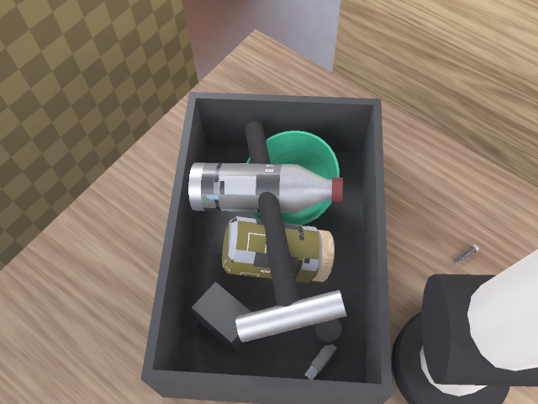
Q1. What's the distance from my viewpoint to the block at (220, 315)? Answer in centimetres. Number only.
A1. 66.5

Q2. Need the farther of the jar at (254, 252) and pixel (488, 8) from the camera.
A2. pixel (488, 8)

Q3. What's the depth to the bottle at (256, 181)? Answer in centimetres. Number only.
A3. 66.1

